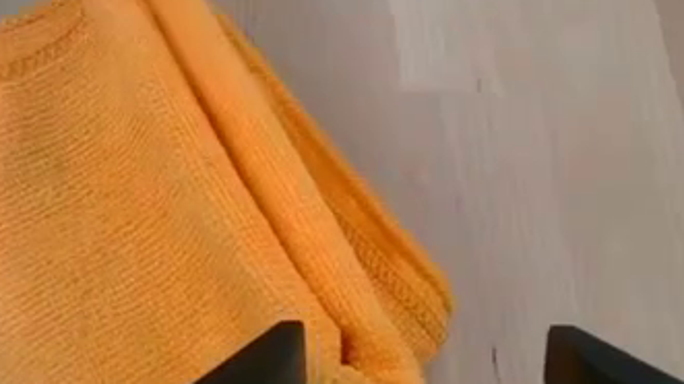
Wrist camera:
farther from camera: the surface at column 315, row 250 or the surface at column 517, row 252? the surface at column 517, row 252
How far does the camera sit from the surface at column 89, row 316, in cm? 17.4 cm
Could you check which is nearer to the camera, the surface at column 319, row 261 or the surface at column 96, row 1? the surface at column 319, row 261
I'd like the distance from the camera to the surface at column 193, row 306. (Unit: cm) 17.0 cm
